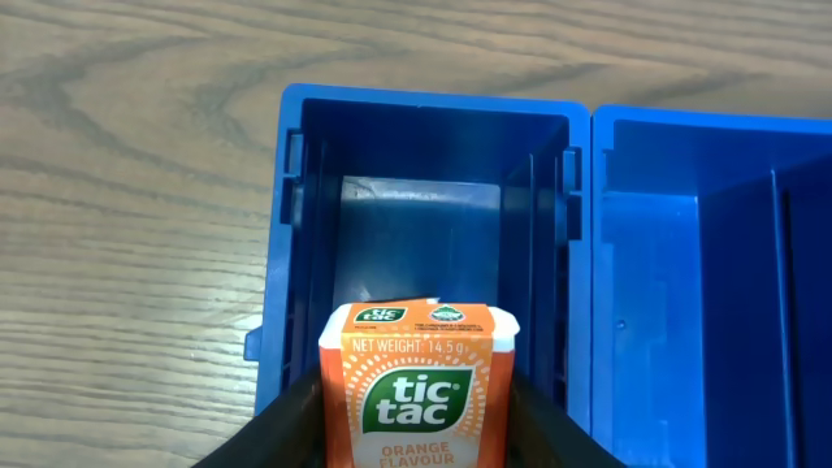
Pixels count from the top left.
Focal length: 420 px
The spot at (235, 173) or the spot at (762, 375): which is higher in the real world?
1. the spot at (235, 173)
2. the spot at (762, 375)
2. the spot at (762, 375)
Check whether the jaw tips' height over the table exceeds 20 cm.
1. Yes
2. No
2. No
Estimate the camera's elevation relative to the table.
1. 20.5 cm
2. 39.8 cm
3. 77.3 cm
1. 20.5 cm
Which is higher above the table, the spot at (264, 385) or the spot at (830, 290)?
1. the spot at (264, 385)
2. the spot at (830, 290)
1. the spot at (264, 385)
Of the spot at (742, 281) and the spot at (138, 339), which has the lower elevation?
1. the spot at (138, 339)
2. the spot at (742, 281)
1. the spot at (138, 339)
